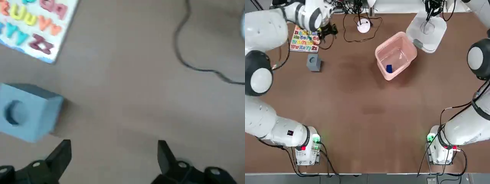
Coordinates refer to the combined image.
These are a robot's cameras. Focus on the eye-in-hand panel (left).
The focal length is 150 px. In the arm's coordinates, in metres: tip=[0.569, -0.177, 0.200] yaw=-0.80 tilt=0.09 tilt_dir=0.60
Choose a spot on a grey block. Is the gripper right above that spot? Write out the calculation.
Grey block: pixel (26, 111)
Where the gripper would land: (119, 112)
Error right in the picture ≈ -0.178 m
Error up in the picture ≈ 0.014 m
Picture right, in the arm's axes = (cos(yaw), sin(yaw)) = (cos(-0.80), sin(-0.80)) = (0.697, -0.717)
Picture up, in the arm's axes = (-sin(yaw), cos(yaw)) = (0.717, 0.697)
Move = error right × picture right + error up × picture up = -0.178 × (0.697, -0.717) + 0.014 × (0.717, 0.697) = (-0.114, 0.137) m
Target = tip + move = (0.569, -0.177) + (-0.114, 0.137) = (0.455, -0.040) m
Distance to move = √((-0.114)² + 0.137²) = 0.178 m
Lined up (within 0.02 m)? 0.178 ≥ 0.02, so no
